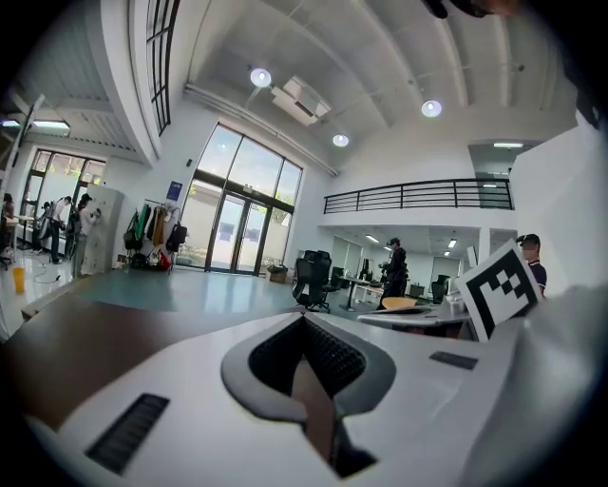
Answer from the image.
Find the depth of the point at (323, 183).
about 19.5 feet

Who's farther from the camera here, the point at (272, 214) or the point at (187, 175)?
the point at (272, 214)

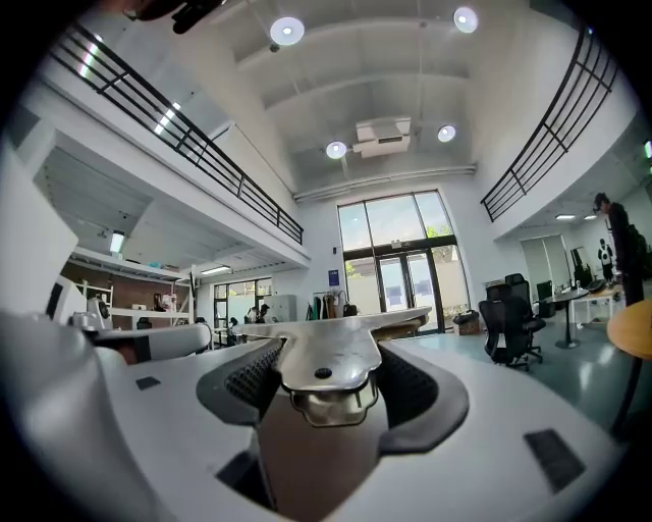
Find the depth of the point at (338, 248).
about 14.9 feet

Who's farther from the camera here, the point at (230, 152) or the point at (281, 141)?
the point at (281, 141)

